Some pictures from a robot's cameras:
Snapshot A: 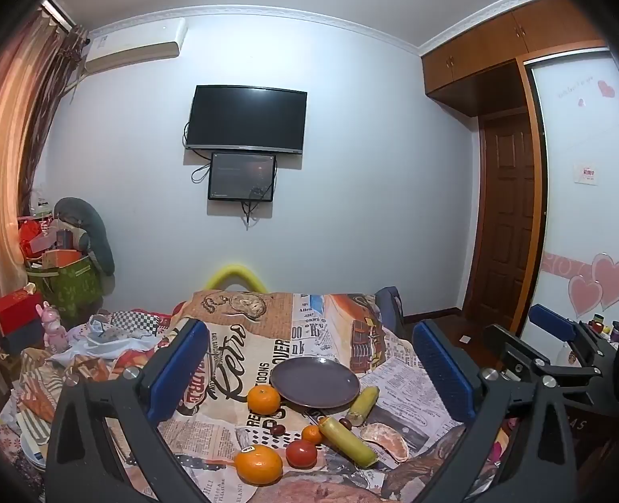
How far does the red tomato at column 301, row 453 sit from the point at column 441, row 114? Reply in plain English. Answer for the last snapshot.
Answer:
Around 8 ft, point to point.
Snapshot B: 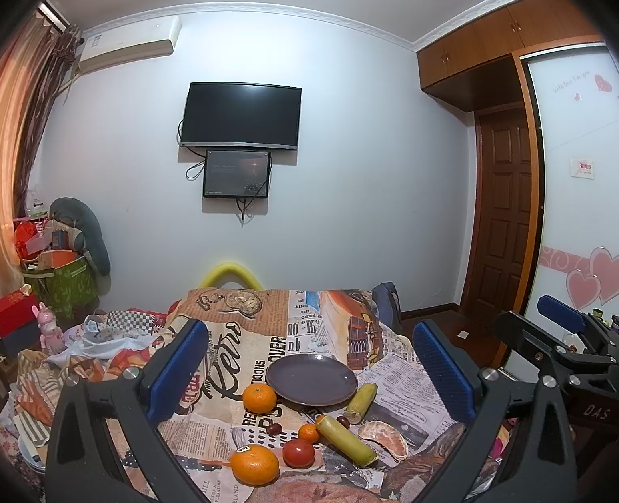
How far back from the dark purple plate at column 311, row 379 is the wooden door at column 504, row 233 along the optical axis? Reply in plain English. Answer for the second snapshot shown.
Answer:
Approximately 4 ft.
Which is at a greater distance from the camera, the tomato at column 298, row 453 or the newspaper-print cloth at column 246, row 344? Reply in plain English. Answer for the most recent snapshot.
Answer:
The newspaper-print cloth is the more distant one.
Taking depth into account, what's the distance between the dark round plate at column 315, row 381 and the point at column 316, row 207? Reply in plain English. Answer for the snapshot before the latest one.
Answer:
~4 ft
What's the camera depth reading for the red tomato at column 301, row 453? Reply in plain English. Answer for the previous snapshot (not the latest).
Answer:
Looks like 1 ft.
